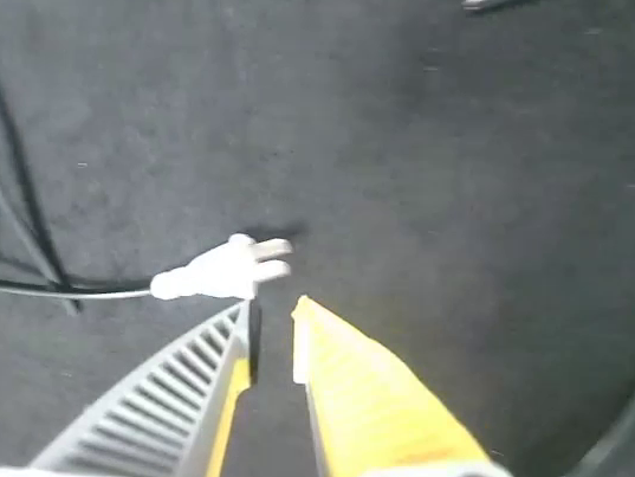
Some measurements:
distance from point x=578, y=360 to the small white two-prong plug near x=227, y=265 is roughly 14.8 centimeters
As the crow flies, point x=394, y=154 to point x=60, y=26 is 11.9 centimeters.
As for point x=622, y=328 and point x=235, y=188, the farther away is point x=622, y=328.
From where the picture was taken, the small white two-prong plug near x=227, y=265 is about 19.6 centimeters away.
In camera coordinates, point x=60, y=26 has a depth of 17.1 centimeters.
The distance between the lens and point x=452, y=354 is 22.5 centimeters.
